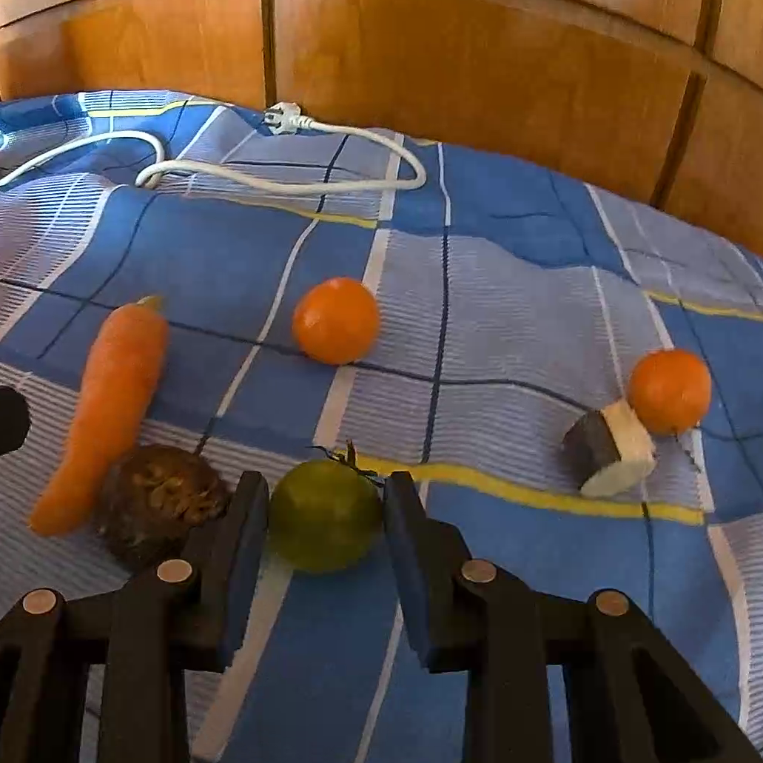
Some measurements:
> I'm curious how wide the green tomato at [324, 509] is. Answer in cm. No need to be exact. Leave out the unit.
3
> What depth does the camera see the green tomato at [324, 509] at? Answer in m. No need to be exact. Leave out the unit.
0.11
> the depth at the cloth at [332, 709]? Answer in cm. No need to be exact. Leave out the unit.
10
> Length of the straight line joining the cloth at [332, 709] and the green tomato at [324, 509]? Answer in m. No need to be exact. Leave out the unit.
0.06
